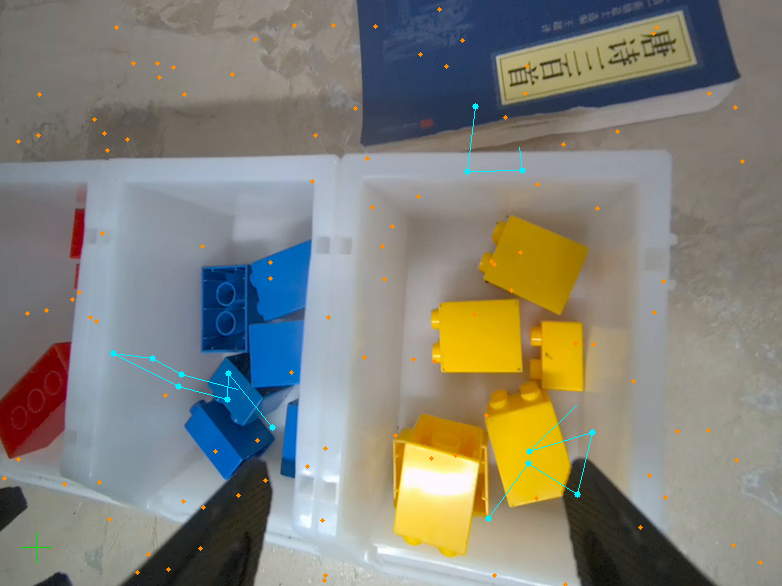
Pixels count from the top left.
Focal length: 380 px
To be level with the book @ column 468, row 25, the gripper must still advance 190 millimeters.
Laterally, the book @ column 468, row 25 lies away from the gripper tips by 32 millimeters right.
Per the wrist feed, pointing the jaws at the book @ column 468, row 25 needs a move up.
